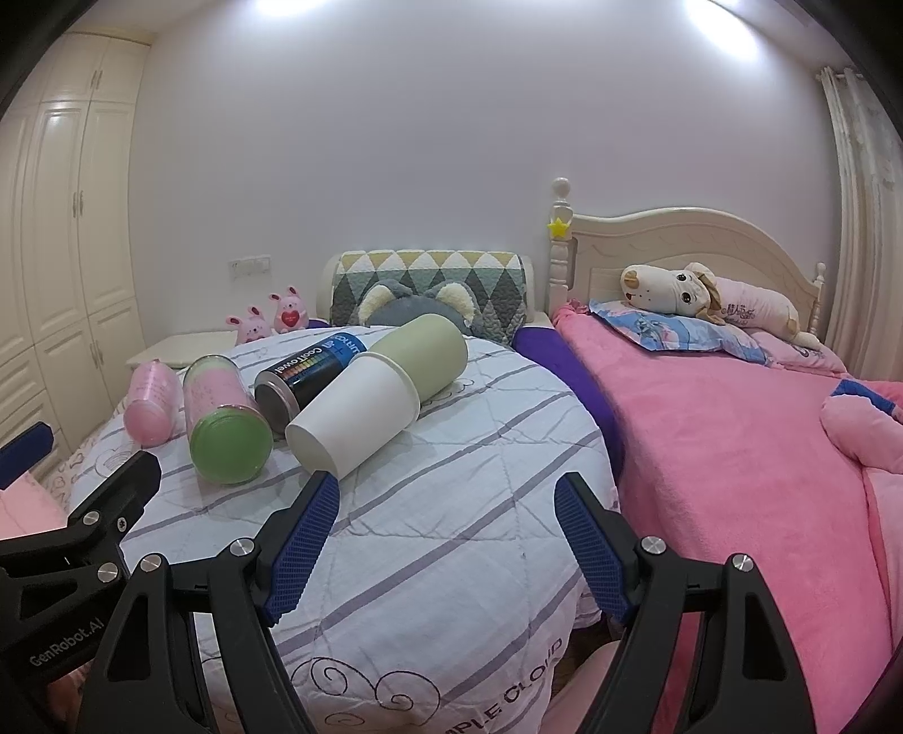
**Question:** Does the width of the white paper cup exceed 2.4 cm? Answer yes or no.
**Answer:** yes

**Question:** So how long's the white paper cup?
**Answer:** 10.3 cm

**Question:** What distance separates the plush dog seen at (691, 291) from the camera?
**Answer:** 95.9 cm

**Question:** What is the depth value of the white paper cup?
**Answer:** 24.1 cm

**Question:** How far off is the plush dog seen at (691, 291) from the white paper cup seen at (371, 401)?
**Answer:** 120.5 cm

